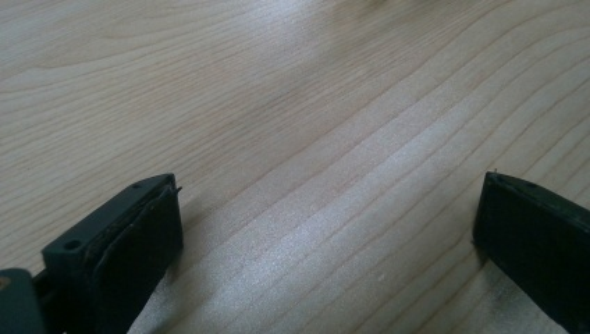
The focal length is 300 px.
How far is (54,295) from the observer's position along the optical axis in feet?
0.17

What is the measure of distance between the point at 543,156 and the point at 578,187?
14 millimetres

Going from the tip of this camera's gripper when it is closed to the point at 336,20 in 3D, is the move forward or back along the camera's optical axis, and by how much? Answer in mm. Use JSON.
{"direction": "forward", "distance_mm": 28}

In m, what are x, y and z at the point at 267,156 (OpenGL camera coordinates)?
(-0.010, 0.004, -0.111)

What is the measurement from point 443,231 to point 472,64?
0.08 m

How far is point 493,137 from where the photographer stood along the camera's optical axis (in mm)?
113

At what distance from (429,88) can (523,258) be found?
7.5 cm

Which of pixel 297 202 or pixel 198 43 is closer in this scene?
pixel 297 202

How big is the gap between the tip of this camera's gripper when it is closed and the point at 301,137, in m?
0.02

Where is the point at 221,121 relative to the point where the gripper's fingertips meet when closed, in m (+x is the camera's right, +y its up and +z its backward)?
(-0.038, 0.025, -0.004)

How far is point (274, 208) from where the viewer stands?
0.10 m

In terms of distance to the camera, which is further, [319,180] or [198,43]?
[198,43]

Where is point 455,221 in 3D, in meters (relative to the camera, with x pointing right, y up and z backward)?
(0.053, -0.018, -0.099)

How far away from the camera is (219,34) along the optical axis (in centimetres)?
13.9

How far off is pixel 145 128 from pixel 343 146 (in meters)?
0.08

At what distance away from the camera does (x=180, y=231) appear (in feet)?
0.30

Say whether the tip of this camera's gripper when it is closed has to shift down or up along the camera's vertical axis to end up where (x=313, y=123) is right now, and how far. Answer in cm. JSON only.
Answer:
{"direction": "up", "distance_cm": 2.4}

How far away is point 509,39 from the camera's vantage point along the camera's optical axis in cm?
13.5

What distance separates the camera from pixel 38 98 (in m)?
0.12

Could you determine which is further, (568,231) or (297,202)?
(297,202)

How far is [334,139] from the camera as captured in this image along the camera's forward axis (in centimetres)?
11.3

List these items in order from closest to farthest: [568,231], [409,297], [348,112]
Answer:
[568,231] → [409,297] → [348,112]

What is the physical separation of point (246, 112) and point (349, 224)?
2.31 inches

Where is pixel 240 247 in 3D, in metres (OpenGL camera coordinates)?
(-0.018, -0.026, -0.097)

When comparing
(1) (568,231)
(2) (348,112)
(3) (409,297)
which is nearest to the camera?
(1) (568,231)

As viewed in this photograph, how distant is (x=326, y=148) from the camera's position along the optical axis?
112mm

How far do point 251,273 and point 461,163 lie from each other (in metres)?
0.08
